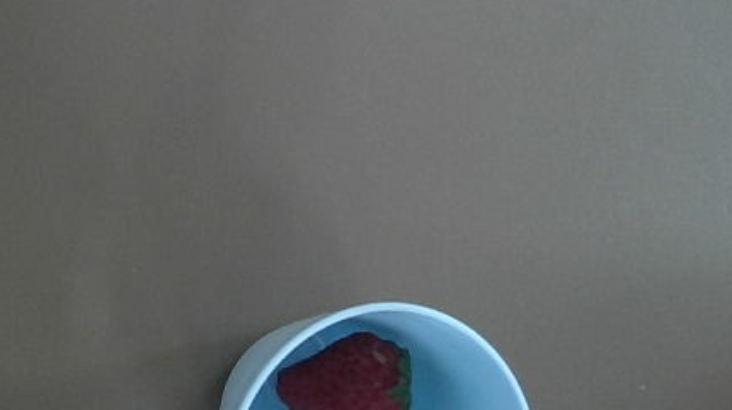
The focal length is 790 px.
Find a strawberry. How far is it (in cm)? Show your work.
Position in the image: (351, 390)
Opposite edges: (278, 392), (409, 392)
Size in the image = 409 - 278 = 131 px
True size ≈ 4.2 cm
Depth = focal length * true size / size in the image = 790 * 4.2 / 131 = 25.3 cm
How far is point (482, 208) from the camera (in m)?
0.287
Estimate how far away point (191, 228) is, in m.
0.260
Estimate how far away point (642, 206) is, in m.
0.304
